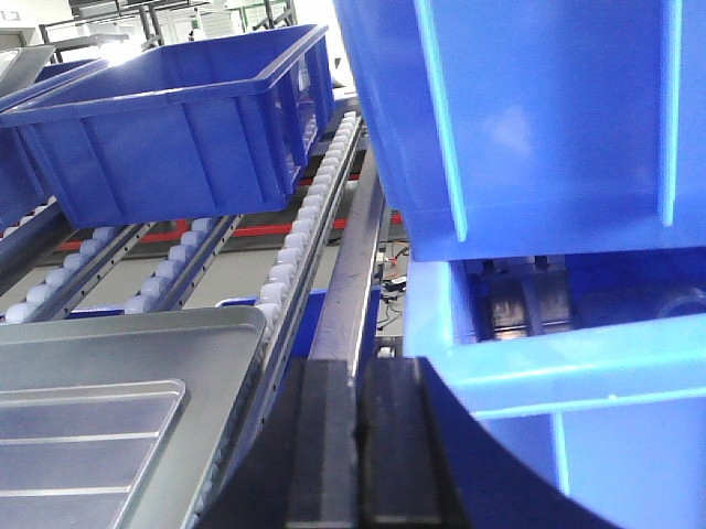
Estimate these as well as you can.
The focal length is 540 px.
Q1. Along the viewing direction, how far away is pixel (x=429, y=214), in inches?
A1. Roughly 9.0 in.

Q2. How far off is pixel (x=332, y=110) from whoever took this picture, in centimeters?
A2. Roughly 108.4 cm.

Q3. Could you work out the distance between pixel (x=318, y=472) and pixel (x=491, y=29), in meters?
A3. Roughly 0.161 m.

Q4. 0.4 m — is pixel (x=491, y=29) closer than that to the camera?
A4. Yes.

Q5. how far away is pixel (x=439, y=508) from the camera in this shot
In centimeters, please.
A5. Roughly 7.1 cm.

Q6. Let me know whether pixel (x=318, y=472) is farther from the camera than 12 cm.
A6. No.

